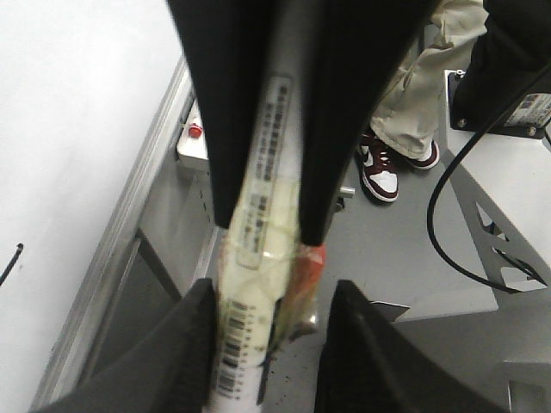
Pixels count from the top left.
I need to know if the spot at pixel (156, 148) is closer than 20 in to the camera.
Yes.
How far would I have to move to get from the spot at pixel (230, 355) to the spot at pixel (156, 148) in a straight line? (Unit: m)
0.238
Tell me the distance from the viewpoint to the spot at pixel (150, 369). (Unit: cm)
7.0
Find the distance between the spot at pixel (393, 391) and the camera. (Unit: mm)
67
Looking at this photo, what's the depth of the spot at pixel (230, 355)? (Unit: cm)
10.0
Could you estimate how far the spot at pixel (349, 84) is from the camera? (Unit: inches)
3.2
